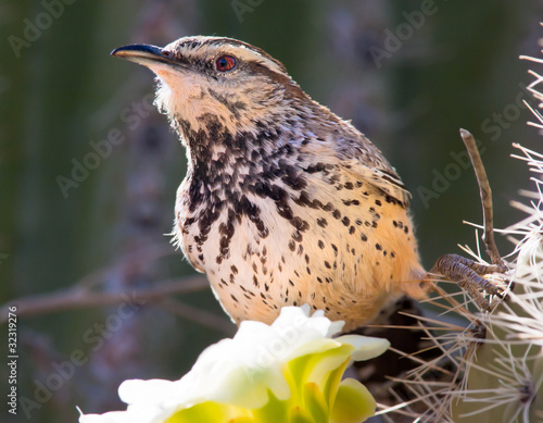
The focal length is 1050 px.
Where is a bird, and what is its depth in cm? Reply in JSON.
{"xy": [280, 189], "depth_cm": 30.5}
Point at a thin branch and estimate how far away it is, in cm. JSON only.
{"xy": [483, 198], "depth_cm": 25.8}
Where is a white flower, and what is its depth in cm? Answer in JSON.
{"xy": [262, 377], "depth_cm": 21.4}
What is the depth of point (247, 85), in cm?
31.6
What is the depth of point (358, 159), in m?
0.321
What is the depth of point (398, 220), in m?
0.328
